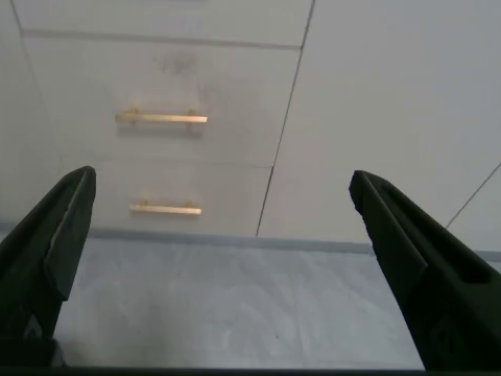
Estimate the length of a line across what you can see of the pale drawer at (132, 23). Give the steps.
Physical span ≈ 40.7 cm
Opposite edges: (20, 23), (306, 23)
Apparent span = 306 − 20 = 286 px
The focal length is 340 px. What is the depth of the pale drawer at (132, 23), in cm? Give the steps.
Distance from the camera = focal length × physical span / apparent span = 340 × 40.7 / 286 = 48.4 cm
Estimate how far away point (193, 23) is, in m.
0.485
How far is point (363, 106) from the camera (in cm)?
57.8
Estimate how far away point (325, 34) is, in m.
0.492
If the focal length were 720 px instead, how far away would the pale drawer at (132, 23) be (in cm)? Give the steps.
Distance from the camera = focal length × physical span / apparent span = 720 × 40.7 / 286 = 102.5 cm
